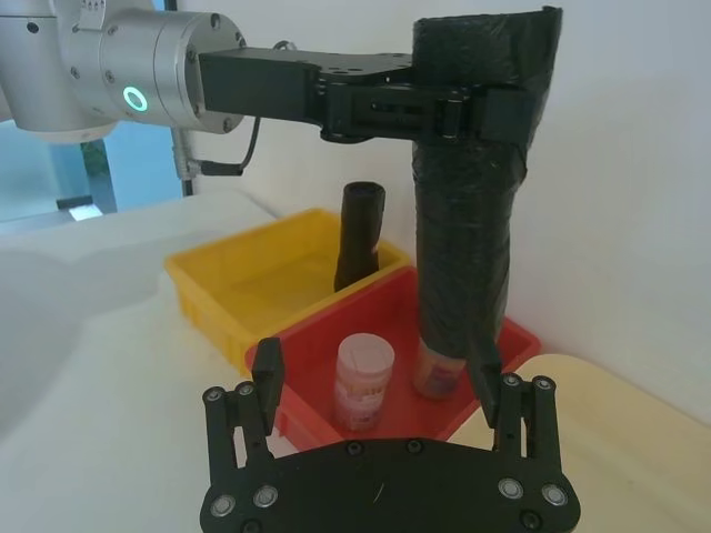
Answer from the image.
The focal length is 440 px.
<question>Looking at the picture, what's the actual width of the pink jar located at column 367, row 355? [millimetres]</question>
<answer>44 millimetres</answer>
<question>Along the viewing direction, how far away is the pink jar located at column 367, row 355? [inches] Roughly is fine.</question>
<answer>15 inches</answer>
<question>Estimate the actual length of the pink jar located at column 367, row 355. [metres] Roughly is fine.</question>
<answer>0.09 metres</answer>
